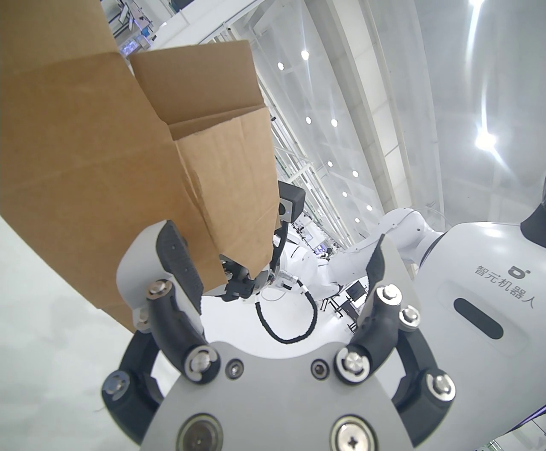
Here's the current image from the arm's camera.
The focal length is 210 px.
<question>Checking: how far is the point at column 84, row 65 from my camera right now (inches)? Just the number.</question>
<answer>2.8</answer>
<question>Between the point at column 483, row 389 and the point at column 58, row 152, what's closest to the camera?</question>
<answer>point at column 58, row 152</answer>
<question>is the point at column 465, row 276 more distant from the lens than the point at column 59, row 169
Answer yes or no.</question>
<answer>yes</answer>
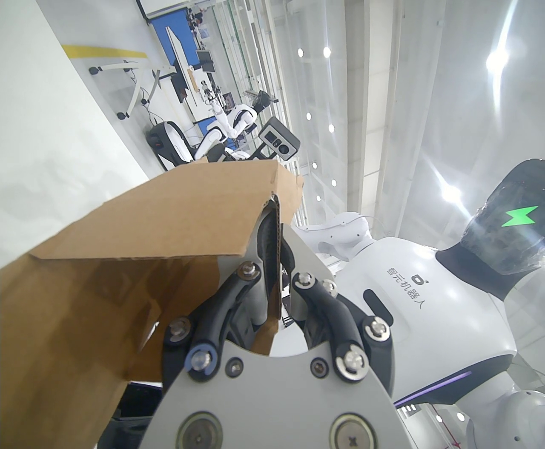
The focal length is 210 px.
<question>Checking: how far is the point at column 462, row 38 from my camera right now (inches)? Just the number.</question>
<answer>106.6</answer>
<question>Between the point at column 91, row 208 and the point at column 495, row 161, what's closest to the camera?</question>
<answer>point at column 91, row 208</answer>
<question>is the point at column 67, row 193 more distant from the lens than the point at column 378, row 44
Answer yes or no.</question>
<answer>no</answer>
